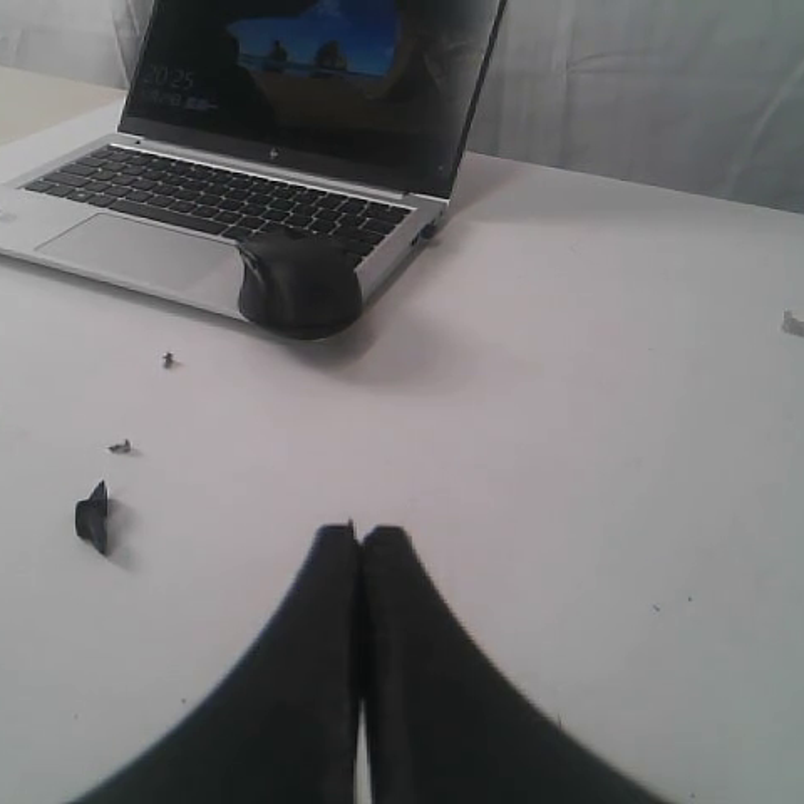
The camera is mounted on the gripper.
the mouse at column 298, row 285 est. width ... 6.5 cm.
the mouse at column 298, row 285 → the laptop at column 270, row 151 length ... 24.3 cm.
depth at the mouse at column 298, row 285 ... 44.1 cm.
